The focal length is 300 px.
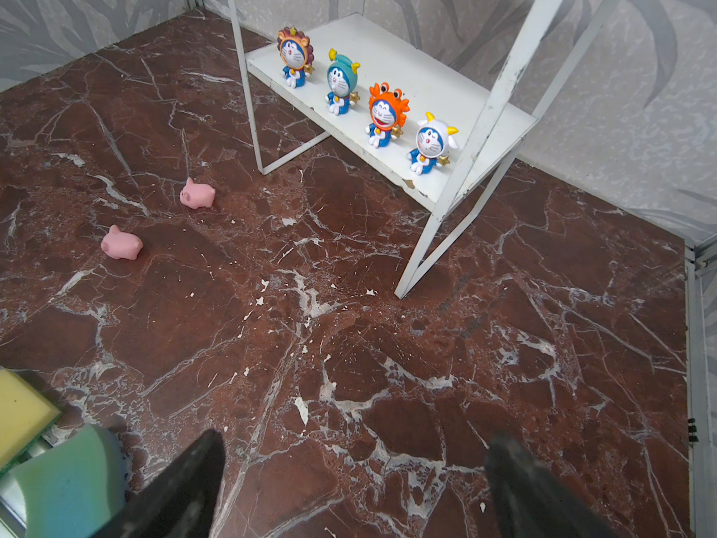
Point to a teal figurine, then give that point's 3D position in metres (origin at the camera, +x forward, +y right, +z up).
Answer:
(341, 81), at (0.289, -0.016, 0.167)

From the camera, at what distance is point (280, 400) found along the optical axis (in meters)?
0.33

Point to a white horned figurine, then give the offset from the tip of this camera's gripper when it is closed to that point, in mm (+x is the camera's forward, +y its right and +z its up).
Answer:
(430, 141), offset (165, 64, 152)

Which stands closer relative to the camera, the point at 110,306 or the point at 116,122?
the point at 110,306

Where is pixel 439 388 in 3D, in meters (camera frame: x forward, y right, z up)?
(0.357, 0.094, -0.132)

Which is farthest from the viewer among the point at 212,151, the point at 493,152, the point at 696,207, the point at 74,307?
the point at 696,207

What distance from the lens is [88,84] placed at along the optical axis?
21.21 inches

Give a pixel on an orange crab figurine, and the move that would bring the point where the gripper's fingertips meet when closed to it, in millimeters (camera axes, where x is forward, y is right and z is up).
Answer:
(384, 114), offset (178, 26, 179)

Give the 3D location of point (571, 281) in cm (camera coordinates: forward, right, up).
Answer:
(45.9, 31.7, -1.7)

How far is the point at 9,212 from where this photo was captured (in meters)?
0.40

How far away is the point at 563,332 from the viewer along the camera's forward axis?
41.5 centimetres

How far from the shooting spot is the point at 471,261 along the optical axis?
1.487 feet

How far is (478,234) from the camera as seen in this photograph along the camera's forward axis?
481mm

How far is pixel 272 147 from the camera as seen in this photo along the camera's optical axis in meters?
0.52

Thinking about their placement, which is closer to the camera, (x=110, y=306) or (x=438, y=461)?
(x=438, y=461)

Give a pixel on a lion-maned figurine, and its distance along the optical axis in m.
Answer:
[293,56], 0.306 m

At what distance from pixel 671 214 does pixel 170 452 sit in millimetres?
830

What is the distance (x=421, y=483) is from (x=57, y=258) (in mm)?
498

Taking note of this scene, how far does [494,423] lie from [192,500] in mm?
351

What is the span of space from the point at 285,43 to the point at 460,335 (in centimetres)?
36.6

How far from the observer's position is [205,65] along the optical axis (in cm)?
61.2
